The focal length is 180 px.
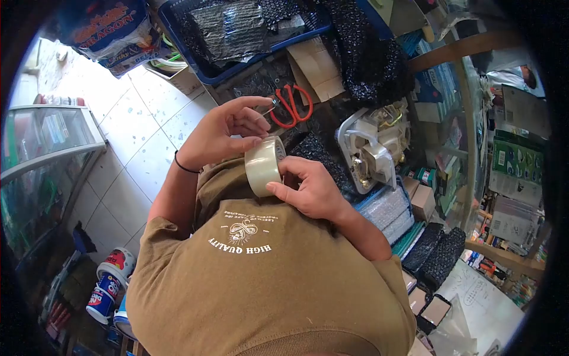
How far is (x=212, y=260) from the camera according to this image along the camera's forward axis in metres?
0.150

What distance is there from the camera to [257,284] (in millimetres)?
136

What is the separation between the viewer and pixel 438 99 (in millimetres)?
338

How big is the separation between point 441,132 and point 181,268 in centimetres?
83.5

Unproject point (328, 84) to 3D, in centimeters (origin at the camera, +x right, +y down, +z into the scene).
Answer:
(12.1, -23.1, 38.1)

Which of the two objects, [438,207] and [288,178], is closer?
[288,178]

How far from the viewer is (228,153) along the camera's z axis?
0.237 meters

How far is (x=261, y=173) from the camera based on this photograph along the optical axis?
0.837ft

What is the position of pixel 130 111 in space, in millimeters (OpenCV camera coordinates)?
(-1010, -477, 870)

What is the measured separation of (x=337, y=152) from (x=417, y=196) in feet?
1.104

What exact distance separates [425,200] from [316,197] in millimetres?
505

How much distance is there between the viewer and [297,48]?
1.119 ft

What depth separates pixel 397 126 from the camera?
1.370 feet

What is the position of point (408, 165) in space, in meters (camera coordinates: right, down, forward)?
(0.526, -0.062, 0.591)

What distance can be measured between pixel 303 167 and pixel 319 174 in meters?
0.023

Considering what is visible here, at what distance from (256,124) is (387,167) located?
376 millimetres

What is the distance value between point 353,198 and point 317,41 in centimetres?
49.4

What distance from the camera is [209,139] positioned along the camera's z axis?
219 mm

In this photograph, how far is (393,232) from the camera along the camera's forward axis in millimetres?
498
